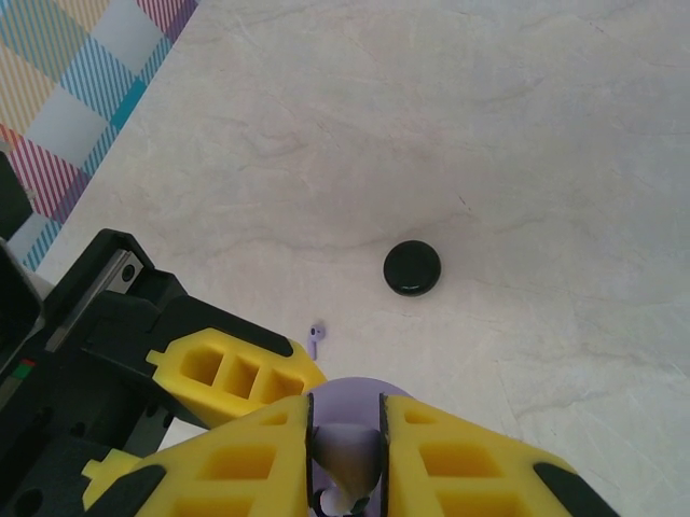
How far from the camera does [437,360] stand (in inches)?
13.46

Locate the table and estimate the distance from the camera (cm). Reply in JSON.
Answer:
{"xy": [507, 129], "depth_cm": 38.8}

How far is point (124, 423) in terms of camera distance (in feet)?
0.437

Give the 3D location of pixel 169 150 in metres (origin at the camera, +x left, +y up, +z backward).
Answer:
(0.226, 0.146, -0.561)

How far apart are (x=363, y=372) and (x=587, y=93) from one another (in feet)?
1.032

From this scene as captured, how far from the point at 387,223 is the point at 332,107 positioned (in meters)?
0.167

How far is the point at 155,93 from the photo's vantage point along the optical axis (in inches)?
24.40

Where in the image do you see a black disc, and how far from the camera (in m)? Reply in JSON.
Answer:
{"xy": [412, 266], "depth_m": 0.361}

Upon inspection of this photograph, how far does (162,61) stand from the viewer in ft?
2.107

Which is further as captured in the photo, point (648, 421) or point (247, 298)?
point (247, 298)

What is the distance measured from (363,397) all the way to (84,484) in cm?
6.7

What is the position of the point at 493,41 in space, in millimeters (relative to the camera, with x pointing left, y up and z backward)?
(-156, 223, -428)

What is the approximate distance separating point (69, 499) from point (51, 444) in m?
0.015

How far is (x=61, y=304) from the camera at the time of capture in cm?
12.2

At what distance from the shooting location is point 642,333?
29.6cm

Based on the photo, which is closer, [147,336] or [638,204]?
[147,336]

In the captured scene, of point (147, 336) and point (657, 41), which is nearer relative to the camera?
point (147, 336)

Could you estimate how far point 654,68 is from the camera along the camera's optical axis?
35.7 centimetres

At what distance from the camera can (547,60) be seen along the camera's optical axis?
398mm
